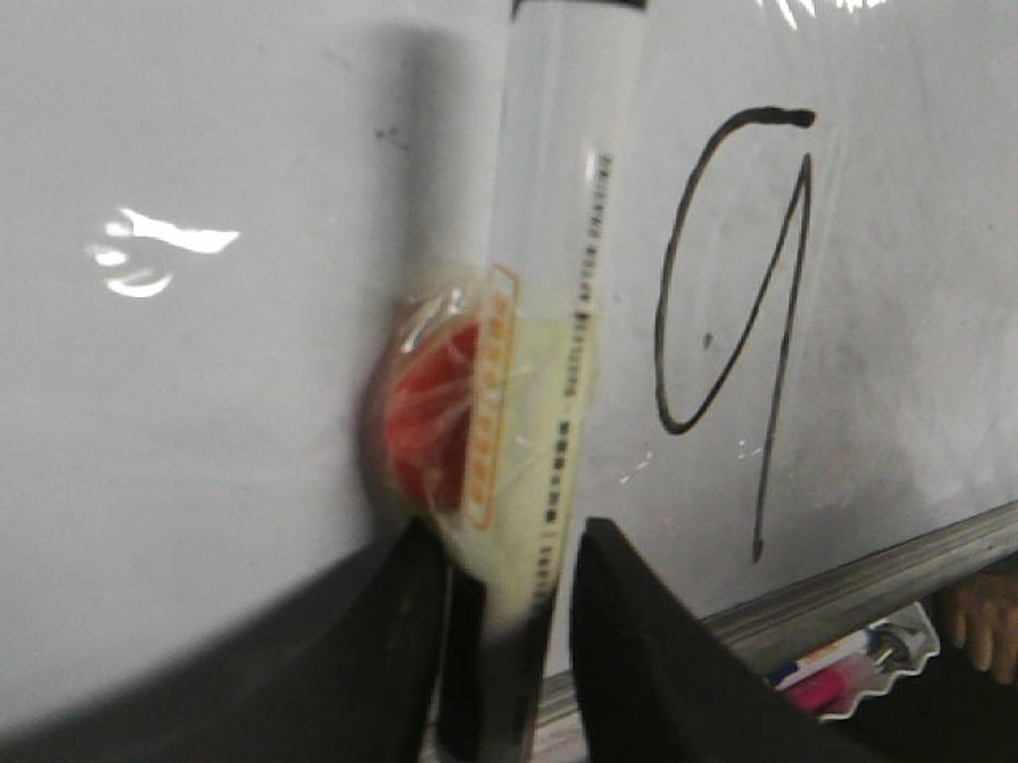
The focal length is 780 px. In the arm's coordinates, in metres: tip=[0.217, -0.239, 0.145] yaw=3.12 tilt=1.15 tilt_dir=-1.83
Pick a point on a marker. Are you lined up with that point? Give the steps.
Marker: pixel (575, 48)
Where the gripper would land if lowered vertically: (507, 572)
Error right in the picture ≈ -0.027 m, after correcting for the viewing angle (in raw pixels, the point is right of the landing spot)
Error up in the picture ≈ 0.028 m
Picture right, in the arm's axes = (cos(yaw), sin(yaw)) = (cos(3.12), sin(3.12)) = (-1.000, 0.022)
Picture up, in the arm's axes = (-sin(yaw), cos(yaw)) = (-0.022, -1.000)
Move = error right × picture right + error up × picture up = -0.027 × (-1.000, 0.022) + 0.028 × (-0.022, -1.000) = (0.026, -0.029) m
Target = tip + move = (0.217, -0.239) + (0.026, -0.029) = (0.243, -0.268) m
Distance to move = √(0.026² + (-0.029)²) = 0.039 m
Lined up (within 0.02 m)? 0.039 ≥ 0.02, so no
